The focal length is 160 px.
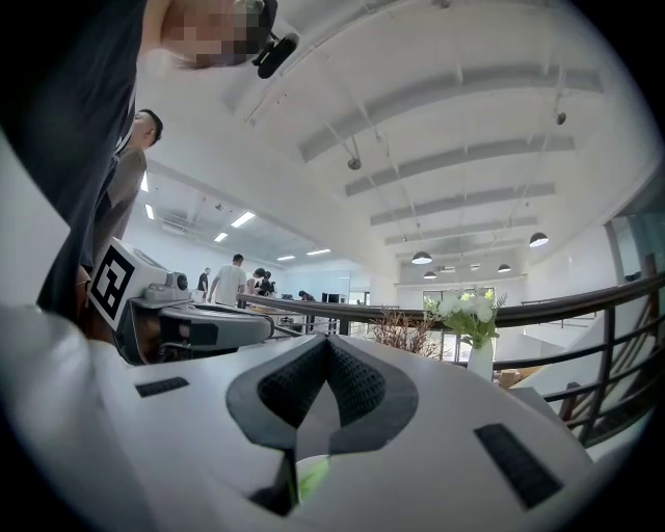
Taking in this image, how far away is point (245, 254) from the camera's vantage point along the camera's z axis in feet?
21.334

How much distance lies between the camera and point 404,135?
2.164 metres

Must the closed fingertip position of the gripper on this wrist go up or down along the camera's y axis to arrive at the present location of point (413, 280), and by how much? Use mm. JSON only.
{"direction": "down", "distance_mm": 765}

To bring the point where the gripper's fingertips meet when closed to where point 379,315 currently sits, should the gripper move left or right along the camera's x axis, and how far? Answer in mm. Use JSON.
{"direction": "right", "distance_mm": 247}

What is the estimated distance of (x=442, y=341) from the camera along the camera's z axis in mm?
5621

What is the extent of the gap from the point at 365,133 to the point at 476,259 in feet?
20.618

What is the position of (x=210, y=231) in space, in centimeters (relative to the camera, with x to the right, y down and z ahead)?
(-495.6, -125.9, 546.5)

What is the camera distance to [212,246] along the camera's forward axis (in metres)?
5.671

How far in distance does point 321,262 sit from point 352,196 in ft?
10.846

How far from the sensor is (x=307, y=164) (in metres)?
2.785

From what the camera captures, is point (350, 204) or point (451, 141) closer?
point (451, 141)

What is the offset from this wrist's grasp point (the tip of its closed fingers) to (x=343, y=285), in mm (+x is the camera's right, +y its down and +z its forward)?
(462, 838, 5837)

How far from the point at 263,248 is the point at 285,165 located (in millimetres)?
5281

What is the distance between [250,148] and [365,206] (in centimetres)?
325.2

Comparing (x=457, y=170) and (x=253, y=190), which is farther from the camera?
(x=457, y=170)

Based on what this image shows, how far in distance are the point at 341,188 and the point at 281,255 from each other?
4711mm

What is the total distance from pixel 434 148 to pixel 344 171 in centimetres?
191.8

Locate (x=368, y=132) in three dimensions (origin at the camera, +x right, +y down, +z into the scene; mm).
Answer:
(623, -2189, 2183)

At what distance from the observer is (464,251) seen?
5.090 meters

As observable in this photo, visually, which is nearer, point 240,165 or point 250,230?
point 240,165

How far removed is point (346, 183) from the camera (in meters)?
3.583

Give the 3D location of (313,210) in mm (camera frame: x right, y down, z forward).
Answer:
(-363, -1030, 3045)

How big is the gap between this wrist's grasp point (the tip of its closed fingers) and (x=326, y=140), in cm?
306.5

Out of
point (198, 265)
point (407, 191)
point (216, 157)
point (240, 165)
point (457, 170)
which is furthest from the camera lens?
point (198, 265)

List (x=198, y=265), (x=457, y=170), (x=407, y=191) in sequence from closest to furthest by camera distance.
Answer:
1. (x=457, y=170)
2. (x=407, y=191)
3. (x=198, y=265)

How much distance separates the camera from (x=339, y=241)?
370.8cm

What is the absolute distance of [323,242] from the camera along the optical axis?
3.262 metres
